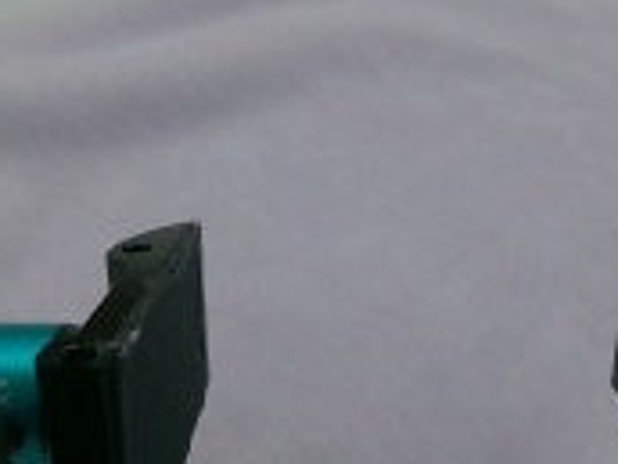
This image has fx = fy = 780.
### How far would I have to move to get from the surface at 612,235 to the surface at 30,221 in a straight line? Tell me briefly.
approx 14.9cm

### Is it the surface at 159,300 or the surface at 612,235 that's farther from the camera? Tell me briefly.
The surface at 612,235 is deeper.

### camera to the surface at 540,59 distance pls
Tell me briefly.
It's roughly 26.2cm from the lens.

### From the camera, how far is the surface at 30,221? Tell me briefly.
I'd say 17.7cm.

### What's the distance to the surface at 587,278 from the camera position? Tell me briefly.
It's 19.8cm away.

### Estimate how far from the lens the surface at 361,55 is. Tell me briefly.
That's 24.4cm.

